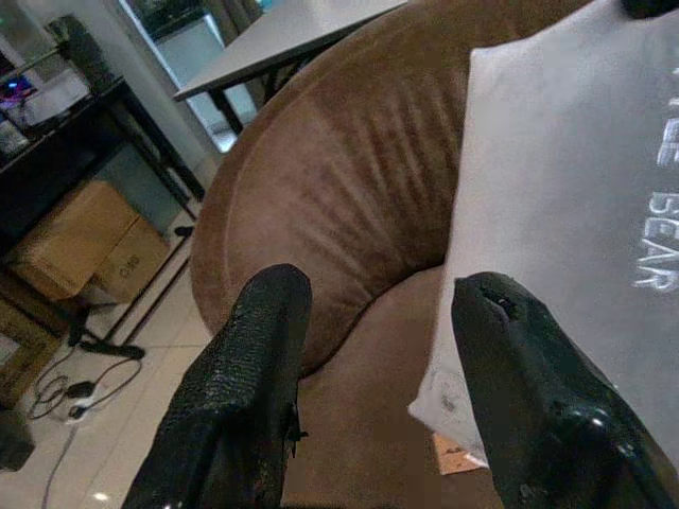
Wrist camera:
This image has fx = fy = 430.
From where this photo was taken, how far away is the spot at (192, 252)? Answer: 63.1 cm.
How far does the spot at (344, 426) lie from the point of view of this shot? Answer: 57.9 cm.
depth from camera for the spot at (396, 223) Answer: 70.0 cm.
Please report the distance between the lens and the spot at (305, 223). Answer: 65.1 cm.
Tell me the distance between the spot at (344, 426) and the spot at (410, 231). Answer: 31.8 cm.
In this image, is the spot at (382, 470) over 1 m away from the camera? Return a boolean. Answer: False
